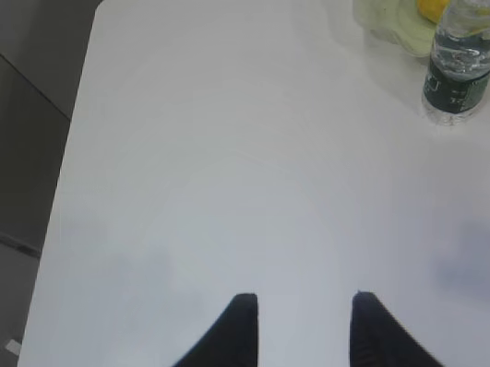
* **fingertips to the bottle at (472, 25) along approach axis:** 31 cm
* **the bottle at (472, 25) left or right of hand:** right
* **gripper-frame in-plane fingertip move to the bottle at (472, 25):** right: 14 cm / up: 8 cm
